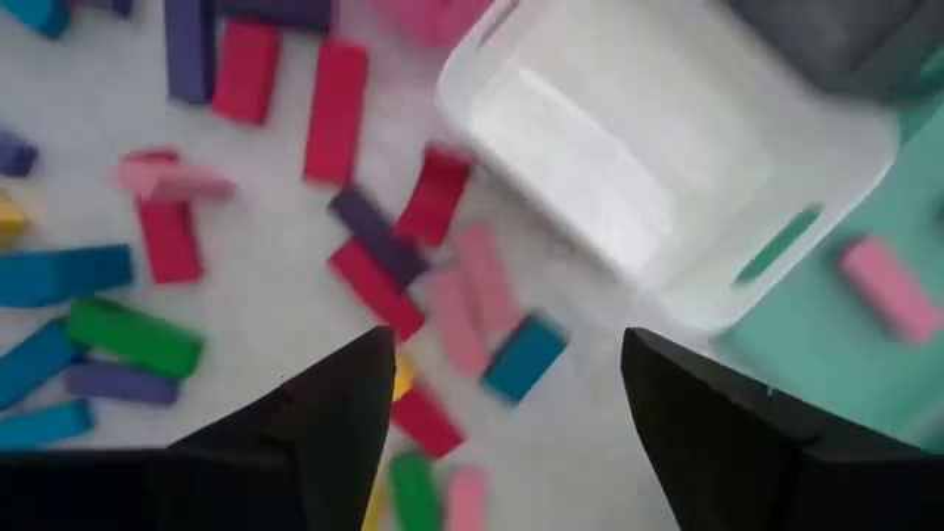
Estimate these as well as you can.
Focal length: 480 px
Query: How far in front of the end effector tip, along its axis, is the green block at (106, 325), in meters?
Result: 0.201 meters
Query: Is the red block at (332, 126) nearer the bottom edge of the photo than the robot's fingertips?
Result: nope
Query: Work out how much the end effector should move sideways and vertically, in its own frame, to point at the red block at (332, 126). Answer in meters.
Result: left: 0.099 meters, then up: 0.032 meters
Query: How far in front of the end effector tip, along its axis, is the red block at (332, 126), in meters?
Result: 0.222 meters
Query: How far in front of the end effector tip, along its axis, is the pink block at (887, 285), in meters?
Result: 0.181 meters
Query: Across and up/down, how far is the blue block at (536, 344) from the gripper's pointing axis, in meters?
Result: right: 0.033 meters, then down: 0.105 meters
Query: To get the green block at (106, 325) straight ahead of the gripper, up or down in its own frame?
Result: down
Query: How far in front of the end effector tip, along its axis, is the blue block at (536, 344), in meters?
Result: 0.185 meters
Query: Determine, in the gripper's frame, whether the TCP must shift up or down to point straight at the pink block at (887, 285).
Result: down
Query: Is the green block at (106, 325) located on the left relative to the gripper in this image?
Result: yep
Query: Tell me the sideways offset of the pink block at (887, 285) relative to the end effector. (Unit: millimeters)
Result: right: 252 millimeters
